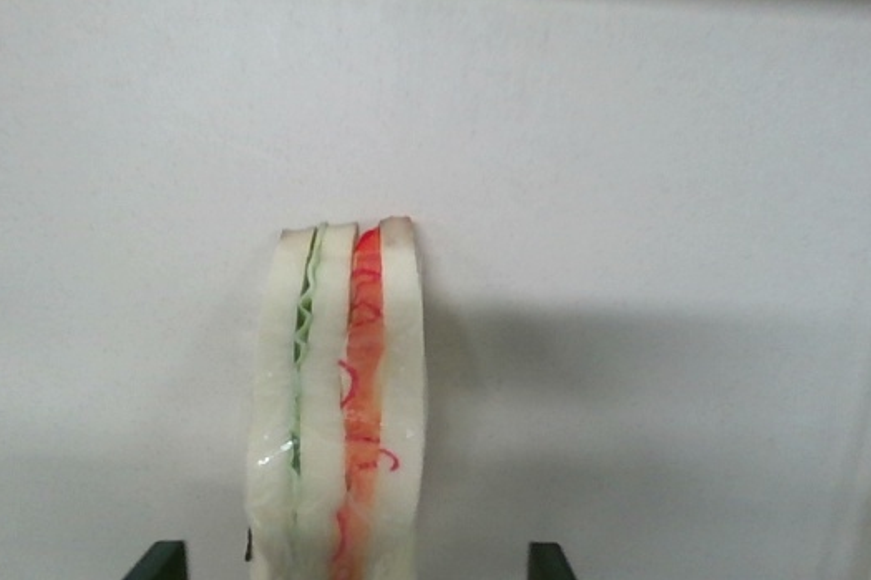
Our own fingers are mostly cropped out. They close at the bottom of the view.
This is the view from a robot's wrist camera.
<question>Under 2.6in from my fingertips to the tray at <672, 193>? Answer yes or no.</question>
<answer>no</answer>
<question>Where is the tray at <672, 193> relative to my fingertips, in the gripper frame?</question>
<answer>right by 4.0in, up by 3.8in and forward by 2.8in</answer>
